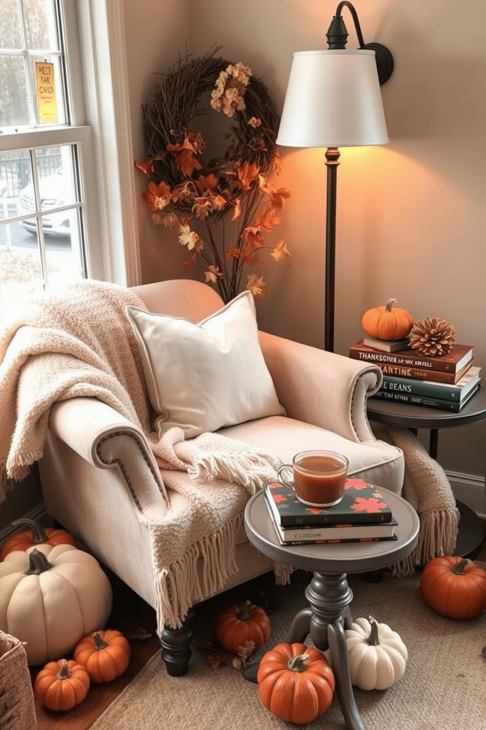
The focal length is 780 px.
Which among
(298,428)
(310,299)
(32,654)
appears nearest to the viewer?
(32,654)

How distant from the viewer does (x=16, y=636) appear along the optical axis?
1.96 meters

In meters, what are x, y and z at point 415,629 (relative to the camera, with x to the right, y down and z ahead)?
(0.48, 0.74, 2.17)

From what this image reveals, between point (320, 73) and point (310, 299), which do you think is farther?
point (310, 299)

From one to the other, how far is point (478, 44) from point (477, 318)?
0.88 metres

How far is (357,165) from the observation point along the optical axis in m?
2.74

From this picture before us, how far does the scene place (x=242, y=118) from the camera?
9.09 feet

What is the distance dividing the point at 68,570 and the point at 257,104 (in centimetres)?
171

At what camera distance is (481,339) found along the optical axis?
2.68 m

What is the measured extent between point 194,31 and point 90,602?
6.75 feet

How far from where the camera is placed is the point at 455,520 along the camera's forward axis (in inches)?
92.0

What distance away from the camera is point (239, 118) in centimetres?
277

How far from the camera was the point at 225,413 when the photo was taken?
91.7 inches

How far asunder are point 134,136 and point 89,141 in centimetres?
16

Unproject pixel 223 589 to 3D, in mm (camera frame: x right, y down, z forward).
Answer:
(-52, 587, 2027)

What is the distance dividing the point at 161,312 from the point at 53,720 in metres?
1.23

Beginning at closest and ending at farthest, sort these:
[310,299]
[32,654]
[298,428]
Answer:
[32,654] < [298,428] < [310,299]

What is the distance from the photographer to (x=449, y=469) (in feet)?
9.34

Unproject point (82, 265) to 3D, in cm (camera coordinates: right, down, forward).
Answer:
(-56, -34, 268)

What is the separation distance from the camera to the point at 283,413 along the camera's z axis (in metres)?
2.51

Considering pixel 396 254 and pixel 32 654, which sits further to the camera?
pixel 396 254

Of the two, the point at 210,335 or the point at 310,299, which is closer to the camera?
the point at 210,335

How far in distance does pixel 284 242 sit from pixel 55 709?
1784 millimetres
